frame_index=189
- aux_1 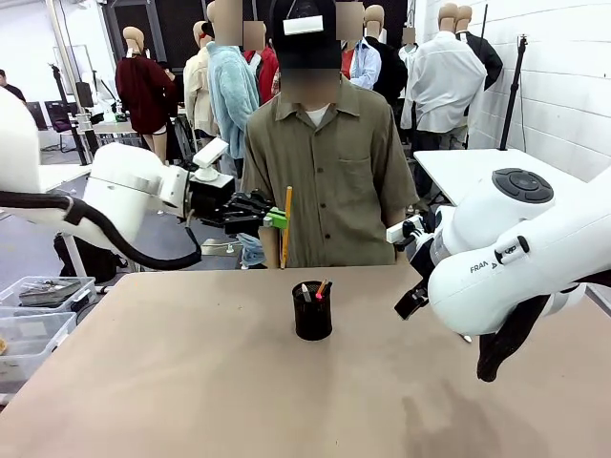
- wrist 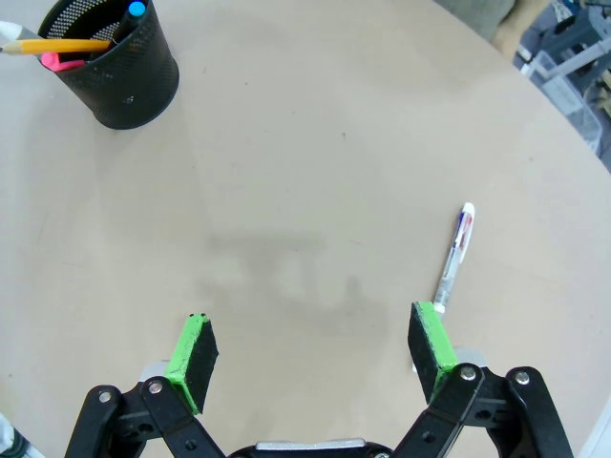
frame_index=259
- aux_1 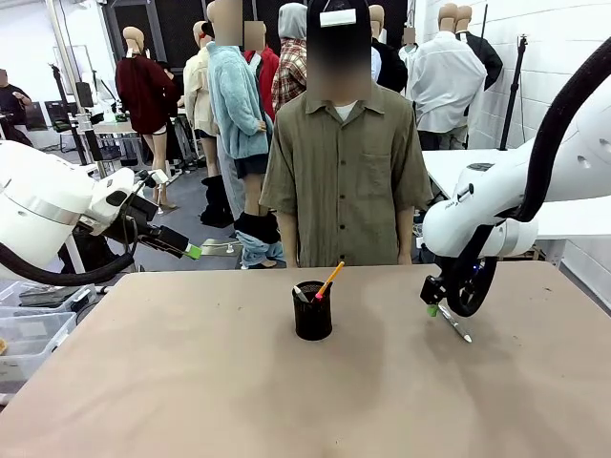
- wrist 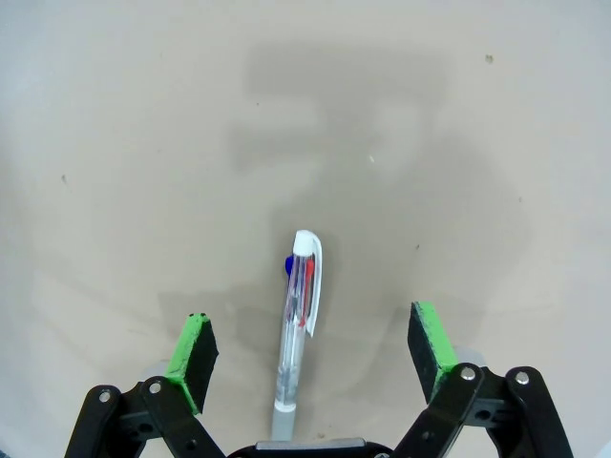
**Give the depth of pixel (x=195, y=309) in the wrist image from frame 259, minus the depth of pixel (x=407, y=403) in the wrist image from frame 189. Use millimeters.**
-97 mm

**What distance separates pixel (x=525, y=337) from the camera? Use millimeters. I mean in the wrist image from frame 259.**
approx. 150 mm

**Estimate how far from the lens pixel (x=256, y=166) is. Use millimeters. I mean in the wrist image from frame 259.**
approx. 129 mm

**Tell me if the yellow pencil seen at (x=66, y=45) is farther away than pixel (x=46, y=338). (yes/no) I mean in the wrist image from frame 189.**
no

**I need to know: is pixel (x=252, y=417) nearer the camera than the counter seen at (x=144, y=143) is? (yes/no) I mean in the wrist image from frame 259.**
no

